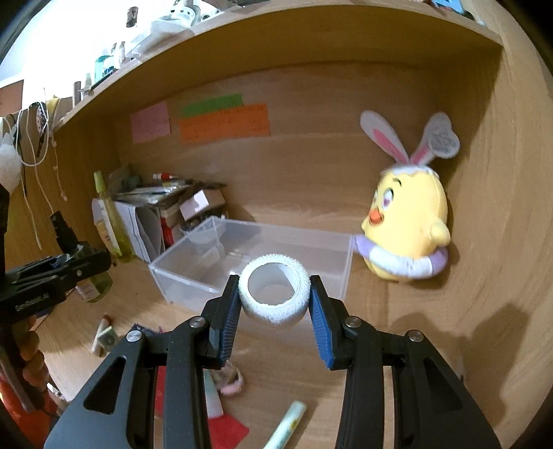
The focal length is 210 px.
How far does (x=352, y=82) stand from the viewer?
28.2cm

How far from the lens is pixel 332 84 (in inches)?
11.60

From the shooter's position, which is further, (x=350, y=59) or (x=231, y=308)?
(x=350, y=59)

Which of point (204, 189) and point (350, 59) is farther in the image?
point (204, 189)

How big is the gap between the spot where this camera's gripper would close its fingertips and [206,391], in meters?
0.142

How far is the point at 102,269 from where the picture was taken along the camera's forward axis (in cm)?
15.2

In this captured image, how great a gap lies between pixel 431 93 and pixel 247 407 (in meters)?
0.524

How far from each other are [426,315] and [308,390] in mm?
192

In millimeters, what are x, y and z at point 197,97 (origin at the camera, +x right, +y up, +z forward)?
(-157, 274, 363)

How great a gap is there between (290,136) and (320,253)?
0.214 metres

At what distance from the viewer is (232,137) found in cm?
39.3

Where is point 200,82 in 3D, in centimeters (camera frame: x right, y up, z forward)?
(-14.0, 28.6, 32.6)

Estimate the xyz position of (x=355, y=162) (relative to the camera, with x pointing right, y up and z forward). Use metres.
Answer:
(0.149, 0.120, 0.352)

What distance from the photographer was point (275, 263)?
0.119 metres

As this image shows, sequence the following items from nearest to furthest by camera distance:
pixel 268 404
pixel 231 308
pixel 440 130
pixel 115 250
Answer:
pixel 231 308 → pixel 268 404 → pixel 440 130 → pixel 115 250

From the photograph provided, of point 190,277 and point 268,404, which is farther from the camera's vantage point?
point 190,277

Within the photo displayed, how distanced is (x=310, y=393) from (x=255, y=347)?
8.8 cm

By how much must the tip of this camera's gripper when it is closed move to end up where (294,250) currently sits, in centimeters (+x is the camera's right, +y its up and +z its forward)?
(3.5, 0.2, 21.7)

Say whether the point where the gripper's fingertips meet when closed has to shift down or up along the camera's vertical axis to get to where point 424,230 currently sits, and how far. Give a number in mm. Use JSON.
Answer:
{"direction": "up", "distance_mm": 35}

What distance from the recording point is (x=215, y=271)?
1.200 ft

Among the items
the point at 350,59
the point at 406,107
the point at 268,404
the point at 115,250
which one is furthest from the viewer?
the point at 115,250

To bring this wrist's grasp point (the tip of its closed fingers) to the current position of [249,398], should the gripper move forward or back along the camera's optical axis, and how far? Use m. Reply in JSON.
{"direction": "forward", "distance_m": 0.041}

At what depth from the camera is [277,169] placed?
0.402 metres

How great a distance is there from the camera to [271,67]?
0.968 ft

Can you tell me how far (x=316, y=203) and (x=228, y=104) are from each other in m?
0.263

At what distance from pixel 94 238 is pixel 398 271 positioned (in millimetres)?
667

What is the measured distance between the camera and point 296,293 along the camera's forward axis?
0.101 m
